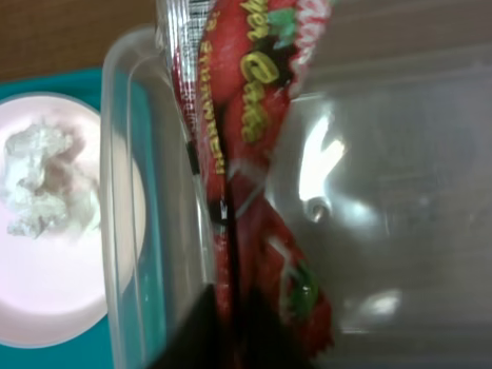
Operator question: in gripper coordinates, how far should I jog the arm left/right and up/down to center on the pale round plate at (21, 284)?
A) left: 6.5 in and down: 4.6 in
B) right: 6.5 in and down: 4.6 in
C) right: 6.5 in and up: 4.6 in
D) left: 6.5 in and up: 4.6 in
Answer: A
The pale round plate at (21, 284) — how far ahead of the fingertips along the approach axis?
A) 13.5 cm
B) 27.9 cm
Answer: A
